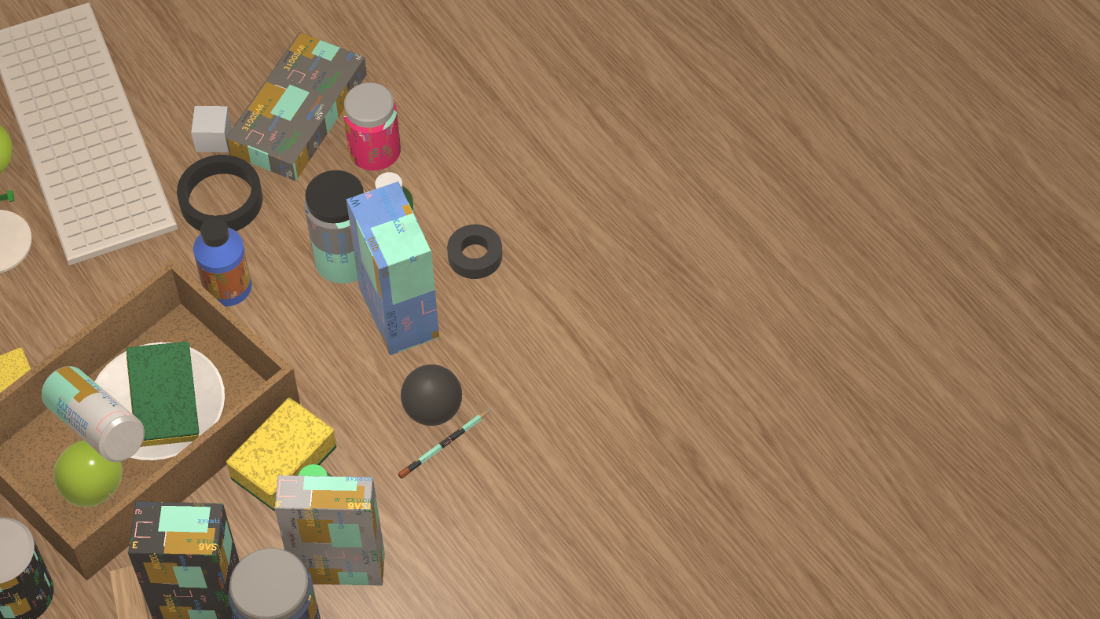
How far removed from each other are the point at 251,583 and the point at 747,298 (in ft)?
2.202

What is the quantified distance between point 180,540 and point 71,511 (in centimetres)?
24.4

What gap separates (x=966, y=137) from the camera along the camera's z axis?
263.3cm

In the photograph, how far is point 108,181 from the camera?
2.585 metres

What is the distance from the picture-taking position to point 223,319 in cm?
242.6

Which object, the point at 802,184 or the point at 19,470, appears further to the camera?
the point at 802,184

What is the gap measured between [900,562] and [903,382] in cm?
22.0

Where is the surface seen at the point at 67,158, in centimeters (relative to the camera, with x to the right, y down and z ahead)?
(-56.3, -17.7, 260.3)

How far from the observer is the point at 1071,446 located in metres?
2.411

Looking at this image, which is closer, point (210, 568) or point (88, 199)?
point (210, 568)

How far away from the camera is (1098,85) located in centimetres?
267.3

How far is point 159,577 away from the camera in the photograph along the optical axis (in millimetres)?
2217

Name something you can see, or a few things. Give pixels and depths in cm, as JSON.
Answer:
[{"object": "box", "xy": [332, 527], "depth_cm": 221.4}, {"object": "ball", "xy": [431, 395], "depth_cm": 237.7}]

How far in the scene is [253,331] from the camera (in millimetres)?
2495

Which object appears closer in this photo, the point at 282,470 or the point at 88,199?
the point at 282,470

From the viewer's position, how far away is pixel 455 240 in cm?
253.5

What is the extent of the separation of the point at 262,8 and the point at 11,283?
1.570ft

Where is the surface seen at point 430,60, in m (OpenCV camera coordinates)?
(-0.145, -0.301, 2.699)
